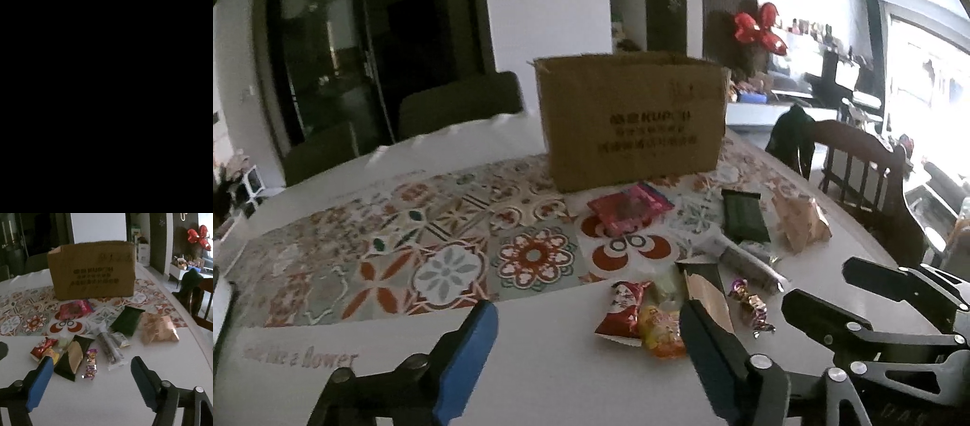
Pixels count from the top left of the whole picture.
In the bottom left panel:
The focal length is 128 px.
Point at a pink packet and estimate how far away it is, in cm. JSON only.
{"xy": [74, 309], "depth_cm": 30.6}
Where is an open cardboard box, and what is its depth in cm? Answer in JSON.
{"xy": [93, 272], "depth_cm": 31.3}
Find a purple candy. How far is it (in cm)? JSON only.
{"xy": [90, 362], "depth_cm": 18.9}
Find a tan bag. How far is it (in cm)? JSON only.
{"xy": [157, 329], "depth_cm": 20.7}
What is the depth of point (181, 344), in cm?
20.9
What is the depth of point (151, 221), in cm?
228.1
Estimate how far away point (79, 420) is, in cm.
13.4
